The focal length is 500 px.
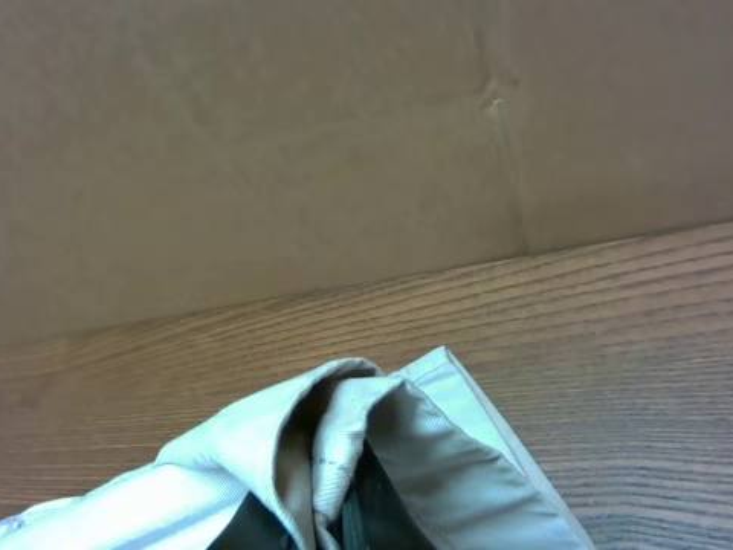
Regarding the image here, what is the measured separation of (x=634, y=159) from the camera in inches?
10.22

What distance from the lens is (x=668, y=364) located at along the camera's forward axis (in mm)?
250

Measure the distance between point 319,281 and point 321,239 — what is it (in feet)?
0.153

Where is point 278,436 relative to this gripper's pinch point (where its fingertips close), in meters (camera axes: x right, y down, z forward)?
(-0.007, -0.007, -0.010)

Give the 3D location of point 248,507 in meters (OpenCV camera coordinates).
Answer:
(-0.015, 0.029, 0.061)

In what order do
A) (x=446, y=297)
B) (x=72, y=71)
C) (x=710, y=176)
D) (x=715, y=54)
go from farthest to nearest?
1. (x=446, y=297)
2. (x=710, y=176)
3. (x=72, y=71)
4. (x=715, y=54)

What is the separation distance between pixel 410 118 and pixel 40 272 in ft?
1.073

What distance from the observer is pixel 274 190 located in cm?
29.5

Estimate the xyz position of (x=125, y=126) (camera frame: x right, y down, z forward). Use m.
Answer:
(-0.135, -0.084, 0.266)

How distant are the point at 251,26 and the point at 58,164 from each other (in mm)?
163

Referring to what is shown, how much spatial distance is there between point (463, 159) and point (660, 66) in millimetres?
92

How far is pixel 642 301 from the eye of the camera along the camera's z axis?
0.905 ft

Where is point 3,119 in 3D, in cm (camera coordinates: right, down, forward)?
(-21.1, -9.0, 26.8)

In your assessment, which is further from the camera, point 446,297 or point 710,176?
point 446,297

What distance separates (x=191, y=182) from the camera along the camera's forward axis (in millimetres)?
295

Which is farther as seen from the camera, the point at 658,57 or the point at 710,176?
the point at 710,176

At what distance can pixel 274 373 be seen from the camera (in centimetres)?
34.3

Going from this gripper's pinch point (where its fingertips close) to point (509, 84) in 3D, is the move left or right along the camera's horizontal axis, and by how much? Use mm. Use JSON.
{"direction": "right", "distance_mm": 74}

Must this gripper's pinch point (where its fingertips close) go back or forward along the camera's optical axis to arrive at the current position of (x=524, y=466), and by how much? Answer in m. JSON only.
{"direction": "forward", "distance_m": 0.150}

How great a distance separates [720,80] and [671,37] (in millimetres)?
33

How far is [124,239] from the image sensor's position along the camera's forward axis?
0.340m

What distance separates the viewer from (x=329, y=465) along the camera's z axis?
7.8cm

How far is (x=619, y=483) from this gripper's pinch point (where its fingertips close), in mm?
186

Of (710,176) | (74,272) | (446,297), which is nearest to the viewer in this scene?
(710,176)

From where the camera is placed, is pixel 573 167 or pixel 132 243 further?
pixel 132 243

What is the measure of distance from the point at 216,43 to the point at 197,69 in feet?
0.058

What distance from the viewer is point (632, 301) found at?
278mm
